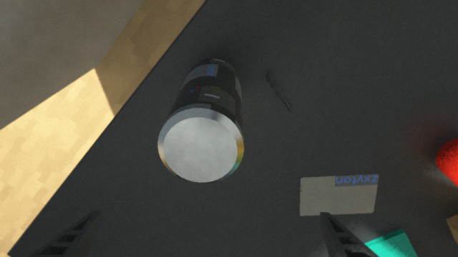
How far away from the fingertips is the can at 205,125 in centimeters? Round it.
6 cm
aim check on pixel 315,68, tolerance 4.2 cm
no
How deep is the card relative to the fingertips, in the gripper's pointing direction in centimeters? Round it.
19 cm
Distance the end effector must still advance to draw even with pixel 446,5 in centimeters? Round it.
19 cm
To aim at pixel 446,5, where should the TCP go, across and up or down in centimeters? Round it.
20 cm to the right, 7 cm up
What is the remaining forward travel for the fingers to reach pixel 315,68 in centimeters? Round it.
19 cm
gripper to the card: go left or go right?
right
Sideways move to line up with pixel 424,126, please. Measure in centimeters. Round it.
21 cm to the right
